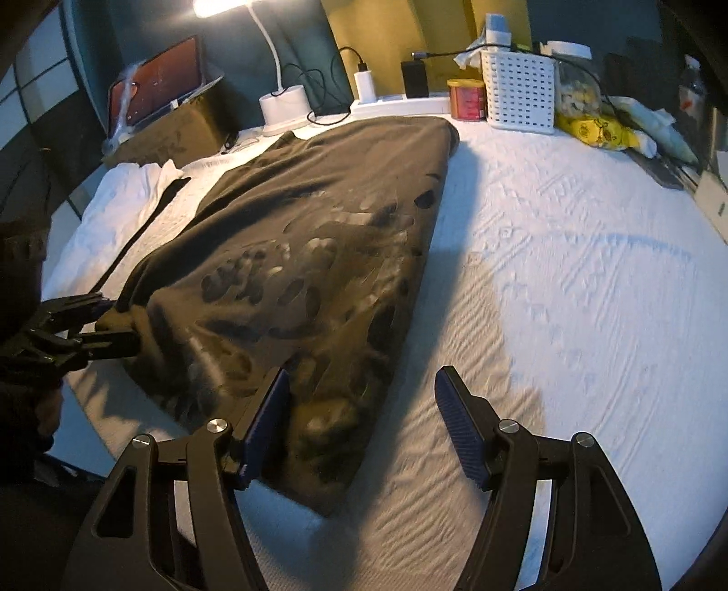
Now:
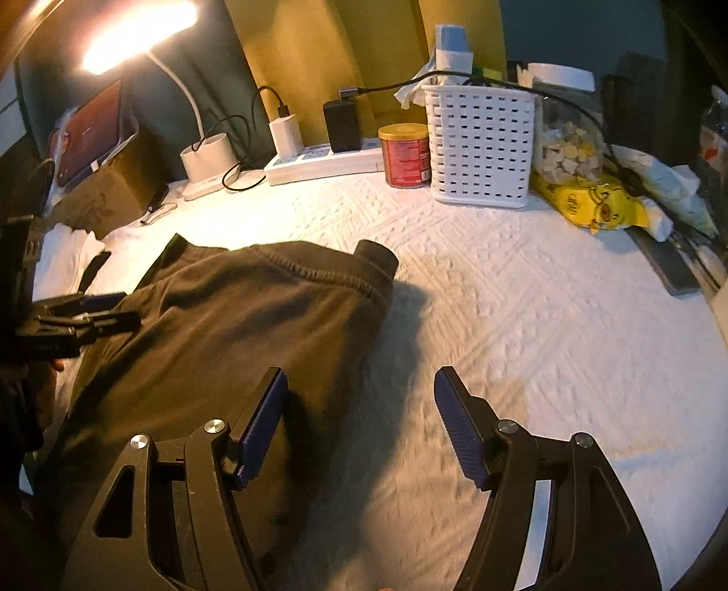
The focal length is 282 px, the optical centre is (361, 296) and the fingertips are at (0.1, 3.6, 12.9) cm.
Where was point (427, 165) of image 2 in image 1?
[484, 105]
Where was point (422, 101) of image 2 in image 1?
[477, 63]
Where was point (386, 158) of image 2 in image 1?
[453, 100]
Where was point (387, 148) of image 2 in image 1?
[456, 92]
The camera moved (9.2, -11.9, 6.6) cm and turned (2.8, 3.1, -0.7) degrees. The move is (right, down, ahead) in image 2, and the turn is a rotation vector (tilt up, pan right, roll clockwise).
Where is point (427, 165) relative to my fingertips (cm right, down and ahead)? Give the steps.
Match in image 1: (484, 105)
Lens distortion: too large to triangulate
Depth ≈ 26.1 cm
Right of the camera ≈ 6.7 cm
Down from the camera ≈ -13.4 cm
From the fingertips = (right, down, depth) - fingertips = (6.7, -13.4, 26.1) - (0.1, 3.6, 12.9) = (6.6, -17.0, 13.2) cm
Between the fingers? no
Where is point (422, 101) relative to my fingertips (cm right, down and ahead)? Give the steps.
Match in image 1: (477, 63)
Lens distortion: too large to triangulate
Depth ≈ 23.3 cm
Right of the camera ≈ 6.2 cm
Down from the camera ≈ -20.0 cm
From the fingertips = (right, down, depth) - fingertips = (6.2, -20.0, 23.3) - (0.1, 3.6, 12.9) = (6.1, -23.6, 10.4) cm
Between the fingers? no
